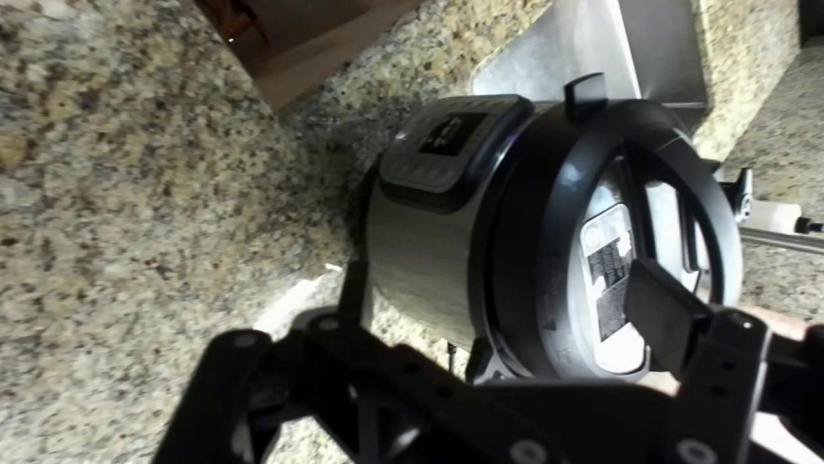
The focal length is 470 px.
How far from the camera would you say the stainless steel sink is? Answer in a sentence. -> In camera coordinates, the stainless steel sink has a depth of 84.3 cm.
